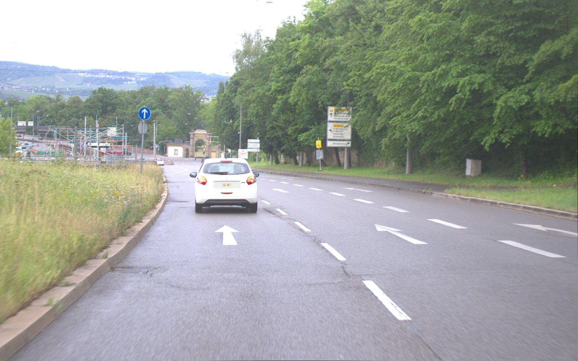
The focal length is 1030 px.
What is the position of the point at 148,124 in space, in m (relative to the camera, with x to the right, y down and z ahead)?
(-6.31, -2.38, 47.02)

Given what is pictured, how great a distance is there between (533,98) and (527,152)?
574 cm

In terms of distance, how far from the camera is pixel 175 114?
155ft

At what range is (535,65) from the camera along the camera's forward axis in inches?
1809

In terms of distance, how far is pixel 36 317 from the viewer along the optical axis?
9.17 m

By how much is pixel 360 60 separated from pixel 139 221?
5138cm

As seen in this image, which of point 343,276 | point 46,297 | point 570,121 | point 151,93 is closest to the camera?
point 46,297

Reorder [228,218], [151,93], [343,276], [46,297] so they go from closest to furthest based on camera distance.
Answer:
[46,297], [343,276], [228,218], [151,93]

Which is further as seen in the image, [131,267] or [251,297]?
[131,267]

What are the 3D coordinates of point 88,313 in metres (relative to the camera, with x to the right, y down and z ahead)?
(-1.96, 1.34, 10.18)

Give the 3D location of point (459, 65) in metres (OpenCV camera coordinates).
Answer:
(7.12, -4.56, 42.59)

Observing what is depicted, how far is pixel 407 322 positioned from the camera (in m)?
9.82

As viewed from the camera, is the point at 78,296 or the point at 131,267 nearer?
the point at 78,296

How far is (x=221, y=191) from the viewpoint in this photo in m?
26.4

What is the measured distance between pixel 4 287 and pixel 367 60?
60.1 m

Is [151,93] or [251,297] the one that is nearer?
[251,297]

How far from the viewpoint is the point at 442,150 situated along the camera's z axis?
171 ft

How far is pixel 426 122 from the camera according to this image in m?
42.7

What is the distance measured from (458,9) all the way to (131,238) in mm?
27994

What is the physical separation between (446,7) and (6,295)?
4419cm

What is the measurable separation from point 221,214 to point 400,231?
23.0 feet

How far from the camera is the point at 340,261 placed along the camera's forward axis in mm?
15415

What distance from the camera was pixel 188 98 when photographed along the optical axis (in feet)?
155
